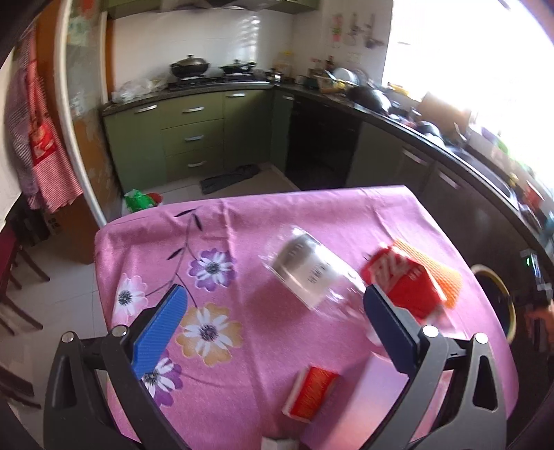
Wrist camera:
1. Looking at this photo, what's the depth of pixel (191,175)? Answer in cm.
153.9 cm
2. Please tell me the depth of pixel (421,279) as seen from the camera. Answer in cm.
19.6 cm
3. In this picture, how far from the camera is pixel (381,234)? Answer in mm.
331 mm
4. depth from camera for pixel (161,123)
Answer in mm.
1169 mm
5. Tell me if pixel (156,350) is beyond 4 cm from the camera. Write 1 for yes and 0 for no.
1
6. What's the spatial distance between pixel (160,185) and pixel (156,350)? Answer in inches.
65.3 in
